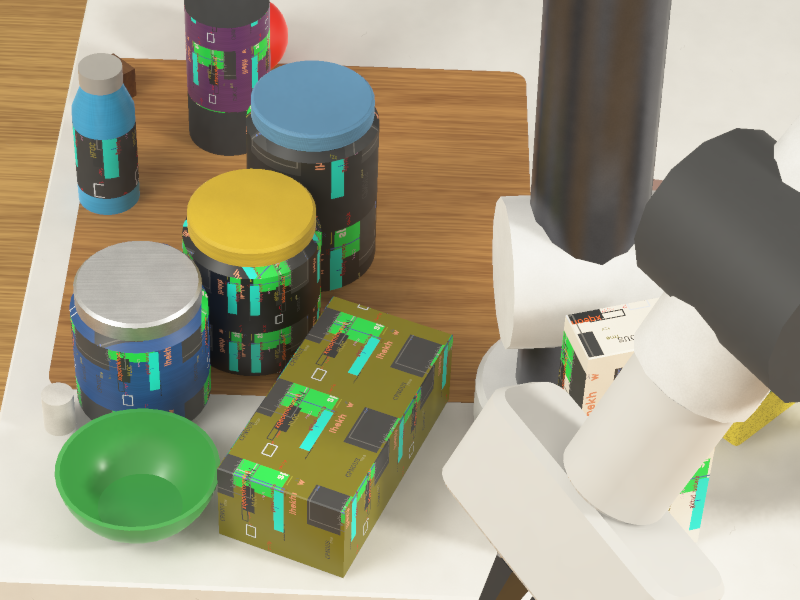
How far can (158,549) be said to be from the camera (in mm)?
1400

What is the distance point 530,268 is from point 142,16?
56.0 centimetres

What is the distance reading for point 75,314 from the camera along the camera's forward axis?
142.7 centimetres

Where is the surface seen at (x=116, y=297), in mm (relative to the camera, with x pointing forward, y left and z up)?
(1414, 174, 2)

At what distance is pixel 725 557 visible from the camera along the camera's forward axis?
141.0cm

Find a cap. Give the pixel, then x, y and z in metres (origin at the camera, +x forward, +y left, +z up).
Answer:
[58, 409], at (1.449, 0.215, -0.069)

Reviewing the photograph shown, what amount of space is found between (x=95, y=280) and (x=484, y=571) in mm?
300

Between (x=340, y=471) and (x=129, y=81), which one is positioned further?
(x=129, y=81)

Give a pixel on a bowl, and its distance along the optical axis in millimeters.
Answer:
(137, 474), 1438 millimeters

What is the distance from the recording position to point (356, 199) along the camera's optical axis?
1.520 m

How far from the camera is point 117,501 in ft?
4.665

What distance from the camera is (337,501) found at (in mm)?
1352

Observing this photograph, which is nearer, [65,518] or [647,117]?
[647,117]

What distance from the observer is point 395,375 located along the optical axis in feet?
4.689

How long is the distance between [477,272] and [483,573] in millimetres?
269

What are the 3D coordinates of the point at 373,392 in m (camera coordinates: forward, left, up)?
(1.418, 0.016, -0.057)

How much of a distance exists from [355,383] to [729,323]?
1.436 ft

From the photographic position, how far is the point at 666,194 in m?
1.047

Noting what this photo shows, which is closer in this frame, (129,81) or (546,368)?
(546,368)
